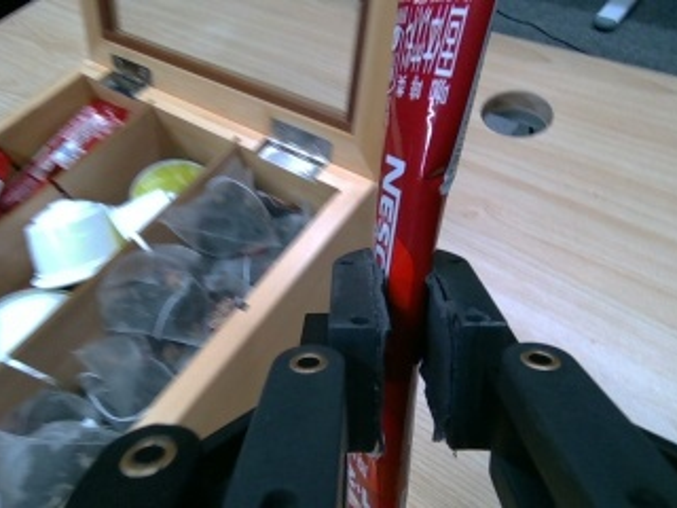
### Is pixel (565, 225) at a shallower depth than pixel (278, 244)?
No.

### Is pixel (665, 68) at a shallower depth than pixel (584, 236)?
No.

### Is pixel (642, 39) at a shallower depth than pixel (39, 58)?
No.

